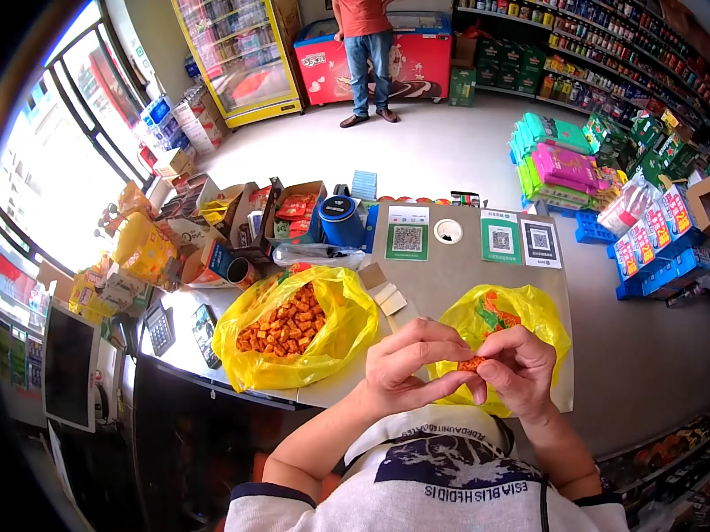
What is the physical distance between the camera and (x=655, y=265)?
0.879 meters

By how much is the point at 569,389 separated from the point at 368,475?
19.56 inches

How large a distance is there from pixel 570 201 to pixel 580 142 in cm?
42.7

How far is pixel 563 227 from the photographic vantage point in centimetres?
144.6

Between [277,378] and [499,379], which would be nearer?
[499,379]

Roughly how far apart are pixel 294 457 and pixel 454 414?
240 mm

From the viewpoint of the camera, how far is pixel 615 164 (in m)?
1.331

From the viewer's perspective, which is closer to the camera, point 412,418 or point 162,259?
point 412,418

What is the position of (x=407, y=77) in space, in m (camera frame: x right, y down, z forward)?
(0.345, -1.538, 1.799)

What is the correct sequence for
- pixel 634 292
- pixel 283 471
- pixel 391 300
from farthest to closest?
pixel 634 292
pixel 391 300
pixel 283 471

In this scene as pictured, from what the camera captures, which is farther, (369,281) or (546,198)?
(546,198)

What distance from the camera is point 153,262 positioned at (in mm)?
545

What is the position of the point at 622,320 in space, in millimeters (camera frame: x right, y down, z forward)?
(1947, 386, 1262)

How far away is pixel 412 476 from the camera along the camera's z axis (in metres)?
0.182

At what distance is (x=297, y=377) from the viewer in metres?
0.447

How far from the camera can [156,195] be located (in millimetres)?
1705

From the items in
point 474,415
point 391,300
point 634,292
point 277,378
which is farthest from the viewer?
point 634,292

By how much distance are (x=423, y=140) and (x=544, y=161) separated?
91.1cm

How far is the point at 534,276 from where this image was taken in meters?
0.519

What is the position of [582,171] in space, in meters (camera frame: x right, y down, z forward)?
(1.307, -0.601, 1.132)

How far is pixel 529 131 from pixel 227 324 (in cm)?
189.4

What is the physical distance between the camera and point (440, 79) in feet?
5.977

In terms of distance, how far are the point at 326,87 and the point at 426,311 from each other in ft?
7.164
